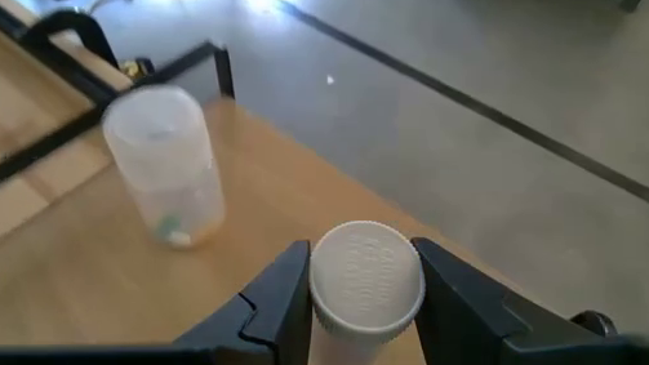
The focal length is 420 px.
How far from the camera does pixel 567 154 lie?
161.3cm

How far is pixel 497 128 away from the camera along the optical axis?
65.70 inches

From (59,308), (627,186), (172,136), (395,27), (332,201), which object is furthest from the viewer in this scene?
(395,27)

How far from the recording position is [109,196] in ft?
0.62

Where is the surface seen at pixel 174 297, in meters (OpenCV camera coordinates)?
(-0.059, 0.045, 0.165)

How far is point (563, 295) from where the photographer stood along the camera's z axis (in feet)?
4.13

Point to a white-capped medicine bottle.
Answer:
[365, 279]

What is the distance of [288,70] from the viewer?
1.79m

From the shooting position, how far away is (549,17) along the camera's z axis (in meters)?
2.18

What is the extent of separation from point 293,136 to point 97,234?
55.18 inches

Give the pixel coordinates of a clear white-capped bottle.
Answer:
[167, 165]

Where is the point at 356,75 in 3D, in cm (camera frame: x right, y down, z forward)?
(14.0, -46.1, 180.1)

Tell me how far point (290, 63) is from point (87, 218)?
172.2 cm

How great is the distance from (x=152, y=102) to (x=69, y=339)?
3.66 inches

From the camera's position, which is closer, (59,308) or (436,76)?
(59,308)

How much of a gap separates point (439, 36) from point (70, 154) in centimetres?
193.5

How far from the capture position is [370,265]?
9.3cm

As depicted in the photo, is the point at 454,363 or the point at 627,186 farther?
the point at 627,186

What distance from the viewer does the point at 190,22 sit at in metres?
1.95
